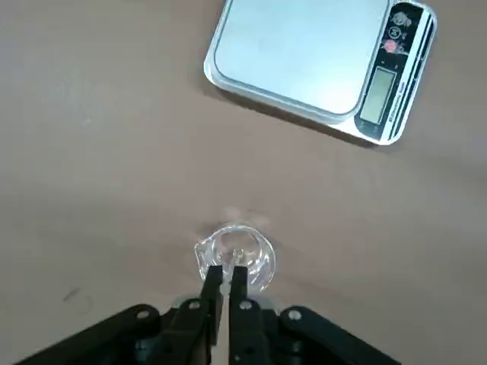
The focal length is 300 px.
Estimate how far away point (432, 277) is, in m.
0.301
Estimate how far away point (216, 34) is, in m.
0.265
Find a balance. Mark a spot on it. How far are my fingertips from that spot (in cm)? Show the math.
Where the fingertips would meet: at (229, 282), depth ~ 15.6 cm
Balance: at (338, 64), depth ~ 26.8 cm
Ahead = object depth - fingertip depth = 26.8 - 15.6 = 11.2 cm
Right of the fingertips ~ 9.4 cm
Down from the fingertips ~ -16.3 cm
Straight-line distance = sqrt(ahead**2 + right**2 + down**2) = sqrt(11.2**2 + 9.4**2 + (-16.3)**2) = 21.9 cm
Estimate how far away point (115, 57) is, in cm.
29.6
